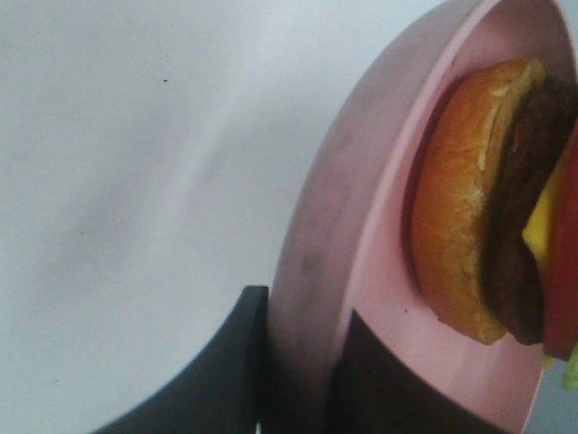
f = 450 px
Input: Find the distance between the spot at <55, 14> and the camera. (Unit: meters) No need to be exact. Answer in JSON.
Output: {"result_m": 0.20}
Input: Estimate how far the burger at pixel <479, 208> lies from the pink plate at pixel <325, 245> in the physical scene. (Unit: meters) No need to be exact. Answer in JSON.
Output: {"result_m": 0.07}
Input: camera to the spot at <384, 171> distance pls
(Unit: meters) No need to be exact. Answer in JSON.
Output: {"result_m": 0.08}
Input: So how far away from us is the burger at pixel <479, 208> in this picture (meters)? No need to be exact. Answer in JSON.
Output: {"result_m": 0.13}
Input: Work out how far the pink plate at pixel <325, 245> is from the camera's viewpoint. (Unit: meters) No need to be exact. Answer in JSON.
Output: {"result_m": 0.08}
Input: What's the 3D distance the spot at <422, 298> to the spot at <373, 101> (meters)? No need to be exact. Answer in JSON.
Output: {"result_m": 0.09}
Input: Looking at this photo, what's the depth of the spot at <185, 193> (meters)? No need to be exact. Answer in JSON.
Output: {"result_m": 0.25}
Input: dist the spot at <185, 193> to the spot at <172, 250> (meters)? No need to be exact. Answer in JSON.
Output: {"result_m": 0.03}
